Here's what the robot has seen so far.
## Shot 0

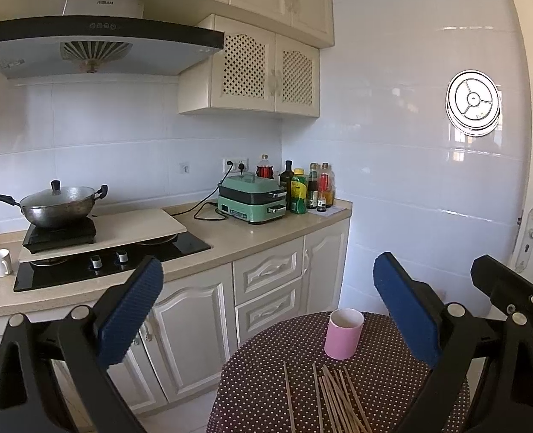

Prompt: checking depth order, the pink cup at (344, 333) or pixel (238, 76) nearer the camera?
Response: The pink cup at (344, 333)

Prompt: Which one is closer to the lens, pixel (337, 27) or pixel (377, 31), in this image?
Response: Pixel (377, 31)

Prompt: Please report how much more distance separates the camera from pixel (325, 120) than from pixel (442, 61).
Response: 58.5 cm

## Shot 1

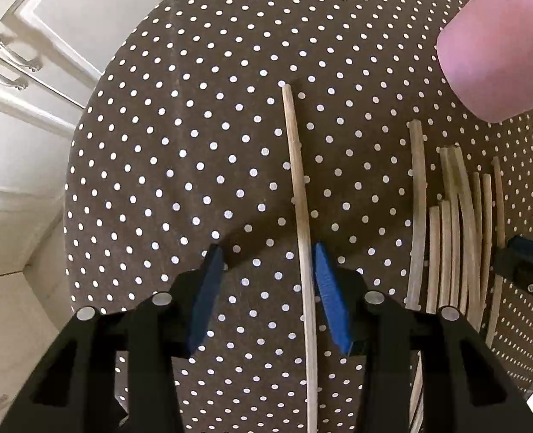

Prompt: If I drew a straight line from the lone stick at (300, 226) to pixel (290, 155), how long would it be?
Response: 3.6 cm

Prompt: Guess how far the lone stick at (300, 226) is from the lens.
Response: 12.8 cm

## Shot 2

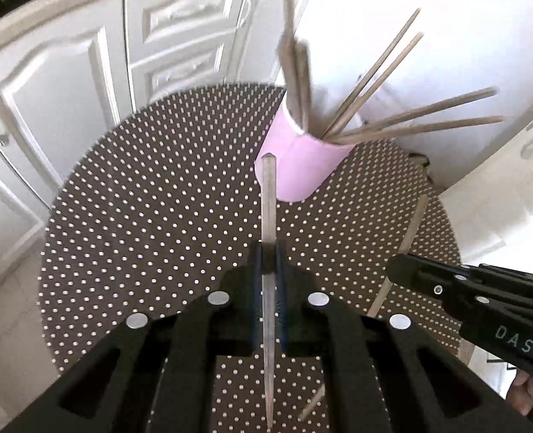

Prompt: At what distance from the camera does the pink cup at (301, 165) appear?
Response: 23.3 cm

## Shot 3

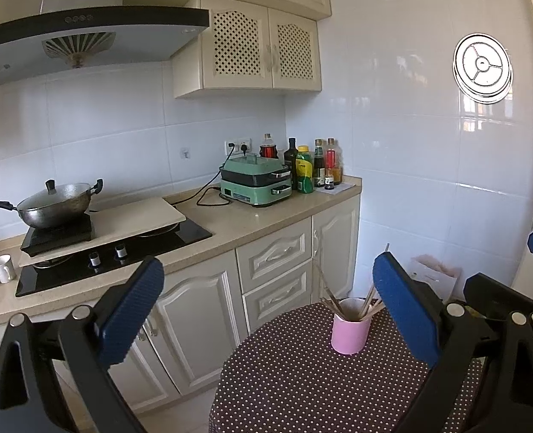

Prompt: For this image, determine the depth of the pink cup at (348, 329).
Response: 47.9 cm

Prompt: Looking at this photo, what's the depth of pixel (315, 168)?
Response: 138.0 cm

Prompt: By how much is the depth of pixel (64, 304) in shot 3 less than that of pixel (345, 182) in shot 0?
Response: 89.2 cm

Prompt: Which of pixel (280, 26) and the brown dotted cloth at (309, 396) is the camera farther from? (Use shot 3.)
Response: Pixel (280, 26)

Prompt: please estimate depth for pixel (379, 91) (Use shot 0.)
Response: 116.8 cm

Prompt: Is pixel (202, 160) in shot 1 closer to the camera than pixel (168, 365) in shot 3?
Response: Yes

